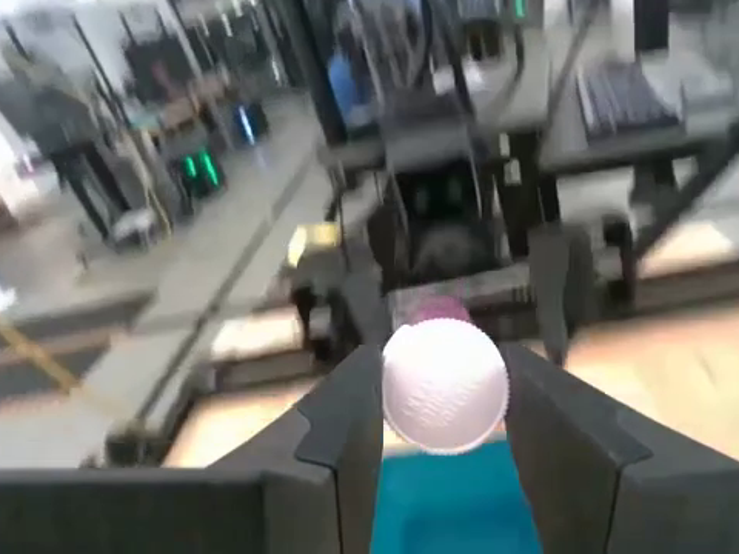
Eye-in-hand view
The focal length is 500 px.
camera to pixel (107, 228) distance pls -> Roughly 428.4 cm.
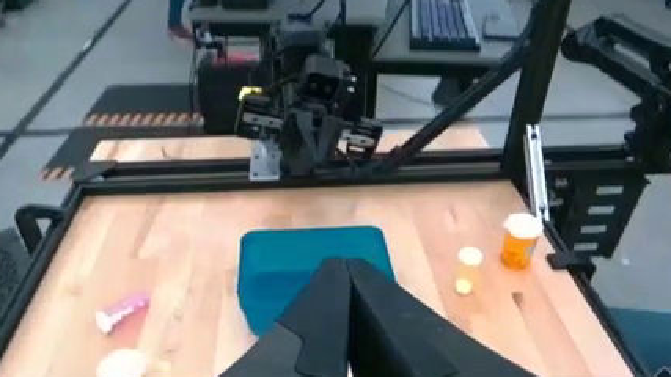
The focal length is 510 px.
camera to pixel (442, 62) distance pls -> Roughly 113.7 cm.
